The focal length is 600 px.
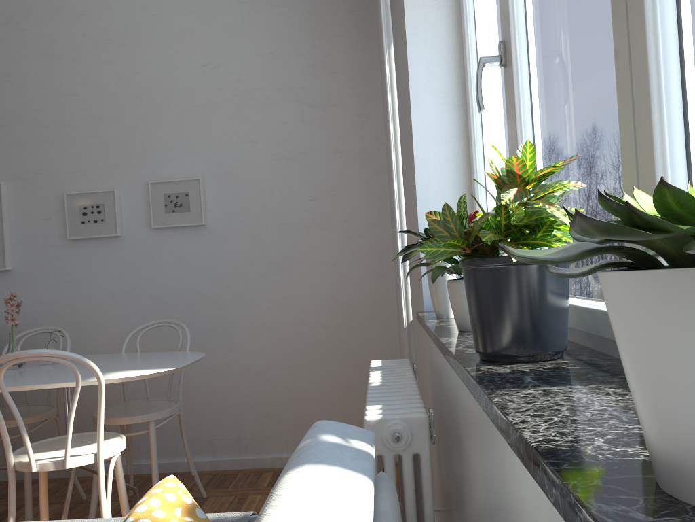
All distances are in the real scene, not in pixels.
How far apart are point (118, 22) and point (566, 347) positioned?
3.47m

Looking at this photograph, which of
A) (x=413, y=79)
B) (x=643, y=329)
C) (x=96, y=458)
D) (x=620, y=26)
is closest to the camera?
(x=643, y=329)

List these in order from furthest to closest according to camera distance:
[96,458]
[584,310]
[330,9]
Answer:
[330,9]
[96,458]
[584,310]

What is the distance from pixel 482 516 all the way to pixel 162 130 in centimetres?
307

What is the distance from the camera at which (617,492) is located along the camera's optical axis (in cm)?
44

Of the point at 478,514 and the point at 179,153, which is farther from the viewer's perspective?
the point at 179,153

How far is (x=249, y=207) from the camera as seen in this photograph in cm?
353

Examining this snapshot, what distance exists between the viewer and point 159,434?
3.57 meters

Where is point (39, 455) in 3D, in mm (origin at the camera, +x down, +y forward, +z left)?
(674, 2204, 1127)

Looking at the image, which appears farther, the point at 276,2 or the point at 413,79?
the point at 276,2

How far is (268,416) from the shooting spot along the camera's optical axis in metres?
3.53

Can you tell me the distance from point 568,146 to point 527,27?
17.7 inches

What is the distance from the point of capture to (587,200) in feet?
3.91

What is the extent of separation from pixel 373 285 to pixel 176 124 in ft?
4.92

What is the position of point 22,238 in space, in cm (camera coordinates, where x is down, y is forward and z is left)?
(-20, 361, 195)

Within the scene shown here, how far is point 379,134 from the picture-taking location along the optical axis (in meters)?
3.49

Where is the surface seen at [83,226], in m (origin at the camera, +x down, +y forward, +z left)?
(-0.26, 3.55, 1.56)

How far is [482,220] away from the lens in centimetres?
100

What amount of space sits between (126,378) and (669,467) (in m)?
2.13

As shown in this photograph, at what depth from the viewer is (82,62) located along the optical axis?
3.59 meters

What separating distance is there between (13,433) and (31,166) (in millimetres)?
1605

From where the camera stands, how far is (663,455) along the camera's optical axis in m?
0.42

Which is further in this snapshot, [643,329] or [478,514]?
[478,514]
